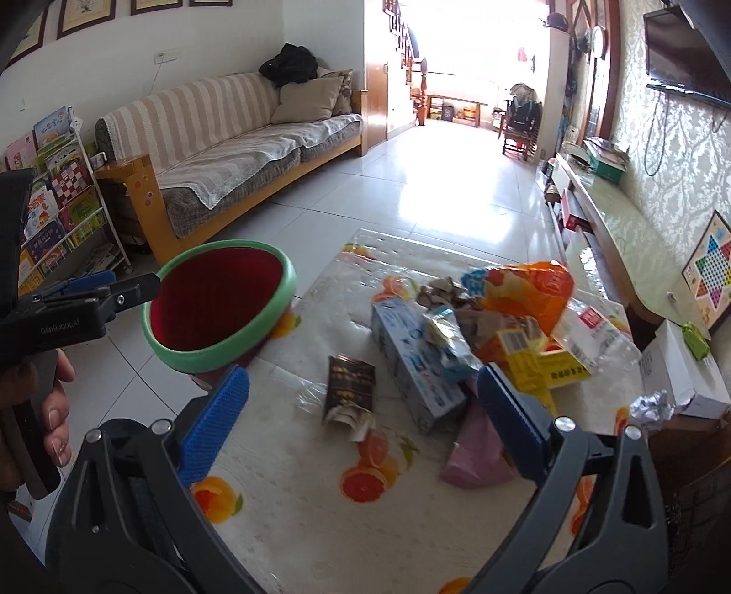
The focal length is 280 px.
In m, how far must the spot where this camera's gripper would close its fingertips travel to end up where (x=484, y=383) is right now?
0.06

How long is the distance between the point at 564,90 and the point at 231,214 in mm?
3181

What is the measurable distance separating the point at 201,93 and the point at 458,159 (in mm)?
2128

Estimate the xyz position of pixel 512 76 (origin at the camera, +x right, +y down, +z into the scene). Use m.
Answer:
(2.240, -3.151, 2.896)

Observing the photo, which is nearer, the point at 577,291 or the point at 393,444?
the point at 393,444

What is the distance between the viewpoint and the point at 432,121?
3.76m

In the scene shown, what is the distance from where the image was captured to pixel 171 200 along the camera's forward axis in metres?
0.84

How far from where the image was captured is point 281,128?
156.1 centimetres

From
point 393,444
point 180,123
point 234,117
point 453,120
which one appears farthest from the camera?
point 453,120

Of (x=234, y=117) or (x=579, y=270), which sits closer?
(x=579, y=270)

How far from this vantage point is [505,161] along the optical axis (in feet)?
7.77

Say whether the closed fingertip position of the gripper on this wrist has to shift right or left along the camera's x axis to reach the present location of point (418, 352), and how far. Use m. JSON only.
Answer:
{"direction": "right", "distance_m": 0.051}

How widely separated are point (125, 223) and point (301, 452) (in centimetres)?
161.5

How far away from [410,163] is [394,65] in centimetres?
134.5

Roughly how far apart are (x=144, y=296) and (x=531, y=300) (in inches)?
13.07

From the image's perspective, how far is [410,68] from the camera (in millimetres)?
2687

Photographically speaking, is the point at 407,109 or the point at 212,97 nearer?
the point at 212,97

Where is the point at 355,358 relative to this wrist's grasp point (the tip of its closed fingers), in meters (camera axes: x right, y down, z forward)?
(-0.010, 0.045, 0.181)

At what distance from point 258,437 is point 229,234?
1.30 m

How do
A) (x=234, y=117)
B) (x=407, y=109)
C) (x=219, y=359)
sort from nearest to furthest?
1. (x=219, y=359)
2. (x=234, y=117)
3. (x=407, y=109)

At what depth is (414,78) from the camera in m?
2.99

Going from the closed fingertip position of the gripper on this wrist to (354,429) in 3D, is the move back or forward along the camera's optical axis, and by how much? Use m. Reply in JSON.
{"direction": "forward", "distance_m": 0.109}

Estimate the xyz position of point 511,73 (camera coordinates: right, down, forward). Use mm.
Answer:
(2216, -3181, 2842)

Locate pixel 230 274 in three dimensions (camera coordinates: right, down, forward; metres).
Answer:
(-0.239, -0.021, 0.464)

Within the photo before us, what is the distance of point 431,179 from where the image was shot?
1843mm

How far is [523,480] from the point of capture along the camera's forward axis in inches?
7.52

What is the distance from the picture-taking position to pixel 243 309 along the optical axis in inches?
20.42
